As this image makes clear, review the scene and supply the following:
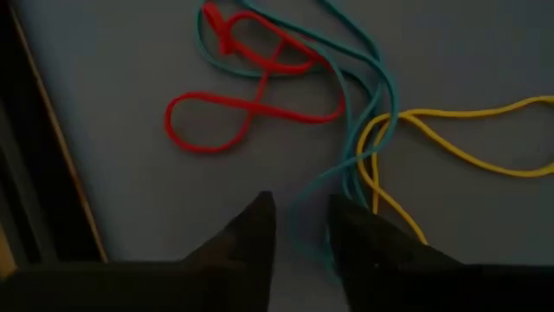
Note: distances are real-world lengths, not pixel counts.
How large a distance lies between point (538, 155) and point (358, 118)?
71 millimetres

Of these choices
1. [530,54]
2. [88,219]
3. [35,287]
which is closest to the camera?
[35,287]

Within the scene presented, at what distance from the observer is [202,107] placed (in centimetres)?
12.4

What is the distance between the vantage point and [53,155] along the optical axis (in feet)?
0.430

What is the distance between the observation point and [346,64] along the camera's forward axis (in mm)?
117

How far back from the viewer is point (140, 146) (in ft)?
0.420

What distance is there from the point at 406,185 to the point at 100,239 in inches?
5.50

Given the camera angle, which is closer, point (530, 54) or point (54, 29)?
point (530, 54)

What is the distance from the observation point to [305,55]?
0.119 metres

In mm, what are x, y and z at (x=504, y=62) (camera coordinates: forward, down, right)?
(110, -38, 89)

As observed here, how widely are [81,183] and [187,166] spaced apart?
5.3 centimetres

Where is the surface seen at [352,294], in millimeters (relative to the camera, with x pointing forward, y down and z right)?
(82, 40, 22)

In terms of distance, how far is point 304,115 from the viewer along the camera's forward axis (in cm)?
11.7

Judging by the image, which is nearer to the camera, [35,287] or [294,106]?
[35,287]

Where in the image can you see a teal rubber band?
(368, 95)

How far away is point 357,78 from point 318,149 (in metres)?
0.034

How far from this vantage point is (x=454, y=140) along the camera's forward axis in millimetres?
112

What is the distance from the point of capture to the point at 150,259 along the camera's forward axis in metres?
0.128
